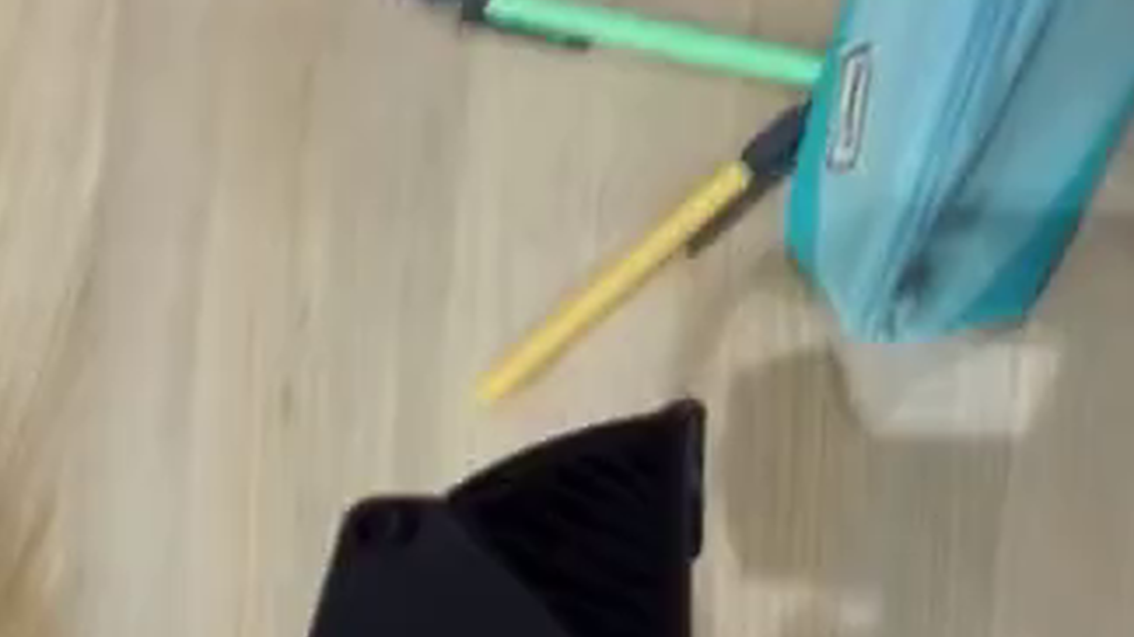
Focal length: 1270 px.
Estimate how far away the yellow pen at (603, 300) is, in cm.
40.2
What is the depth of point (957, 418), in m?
0.377
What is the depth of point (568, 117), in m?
0.408
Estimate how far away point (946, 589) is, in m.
0.377
